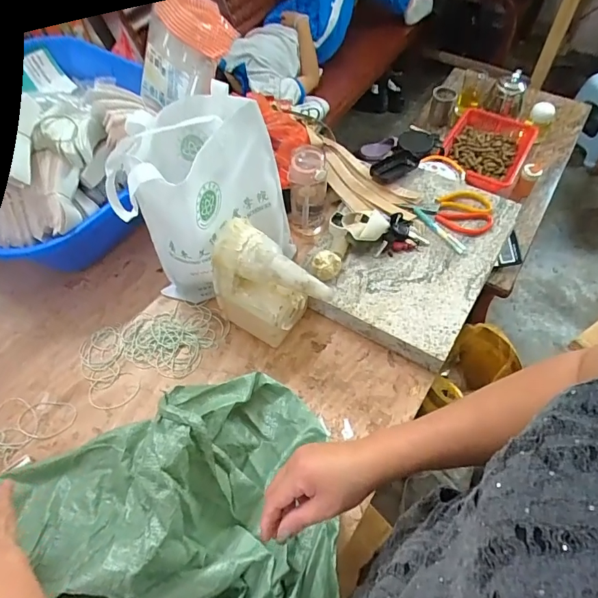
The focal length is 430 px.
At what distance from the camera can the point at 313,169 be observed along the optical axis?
74.4cm

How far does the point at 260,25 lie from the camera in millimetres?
1889

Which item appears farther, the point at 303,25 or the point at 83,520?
the point at 303,25

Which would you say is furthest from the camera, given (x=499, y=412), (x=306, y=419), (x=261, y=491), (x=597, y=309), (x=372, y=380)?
(x=597, y=309)

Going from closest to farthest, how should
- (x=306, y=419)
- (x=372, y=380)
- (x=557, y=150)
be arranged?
(x=306, y=419) → (x=372, y=380) → (x=557, y=150)

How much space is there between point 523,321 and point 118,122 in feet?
4.82

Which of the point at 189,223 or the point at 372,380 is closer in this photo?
the point at 189,223

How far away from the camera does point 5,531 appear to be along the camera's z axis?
41.6cm

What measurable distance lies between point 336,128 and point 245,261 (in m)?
1.88

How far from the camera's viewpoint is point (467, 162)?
127.1 cm

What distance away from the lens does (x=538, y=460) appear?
0.627 feet

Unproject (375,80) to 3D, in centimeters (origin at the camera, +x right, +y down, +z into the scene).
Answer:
(40.1, -114.9, 224.2)

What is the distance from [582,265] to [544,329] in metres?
0.35

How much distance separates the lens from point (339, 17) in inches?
66.17

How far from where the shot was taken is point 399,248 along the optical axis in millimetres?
788

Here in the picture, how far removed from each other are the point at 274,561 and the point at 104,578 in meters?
0.18

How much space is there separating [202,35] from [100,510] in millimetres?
773

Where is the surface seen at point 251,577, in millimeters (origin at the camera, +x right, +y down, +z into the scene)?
(-58, 342, 525)

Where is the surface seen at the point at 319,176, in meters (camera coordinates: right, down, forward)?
(0.037, -0.216, 0.756)

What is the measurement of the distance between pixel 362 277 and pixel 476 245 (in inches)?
8.84

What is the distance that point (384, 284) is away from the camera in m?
0.75

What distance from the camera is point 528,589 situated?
0.540 feet

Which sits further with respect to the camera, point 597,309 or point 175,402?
point 597,309
